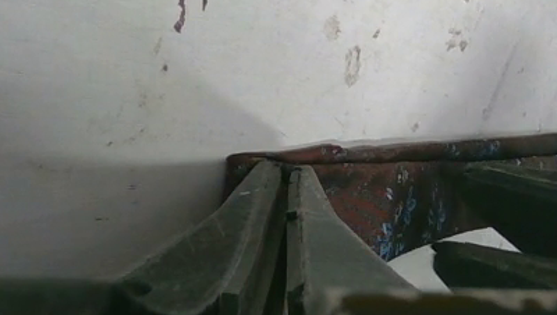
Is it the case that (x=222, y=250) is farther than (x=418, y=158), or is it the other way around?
(x=418, y=158)

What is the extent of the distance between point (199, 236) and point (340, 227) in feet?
0.07

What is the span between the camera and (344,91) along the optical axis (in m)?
0.17

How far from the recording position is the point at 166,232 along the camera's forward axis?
0.459ft

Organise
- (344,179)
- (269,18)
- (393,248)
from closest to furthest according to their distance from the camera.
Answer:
(269,18), (344,179), (393,248)

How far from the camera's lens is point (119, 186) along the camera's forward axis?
0.12 meters

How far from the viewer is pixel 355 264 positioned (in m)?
0.09

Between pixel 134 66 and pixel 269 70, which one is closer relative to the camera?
pixel 134 66

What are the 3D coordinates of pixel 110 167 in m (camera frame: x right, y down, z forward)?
(-0.033, 0.002, 0.121)

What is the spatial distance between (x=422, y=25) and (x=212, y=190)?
0.286ft

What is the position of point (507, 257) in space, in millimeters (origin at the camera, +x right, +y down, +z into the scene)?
(64, 28, 168)

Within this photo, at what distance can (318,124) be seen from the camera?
6.51 inches

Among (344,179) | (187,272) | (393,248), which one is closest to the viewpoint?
(187,272)

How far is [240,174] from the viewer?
14.6 centimetres

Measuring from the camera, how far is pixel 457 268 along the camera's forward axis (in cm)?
17.3

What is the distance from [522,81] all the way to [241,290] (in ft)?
0.75

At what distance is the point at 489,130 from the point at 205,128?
167 mm

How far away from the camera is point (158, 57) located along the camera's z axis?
118 mm

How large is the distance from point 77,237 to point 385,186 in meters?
0.10

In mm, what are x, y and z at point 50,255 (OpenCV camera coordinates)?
(-44, 19, 119)

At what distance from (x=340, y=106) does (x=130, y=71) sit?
0.07m

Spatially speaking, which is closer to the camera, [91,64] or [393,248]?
[91,64]

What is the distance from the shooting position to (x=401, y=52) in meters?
0.18
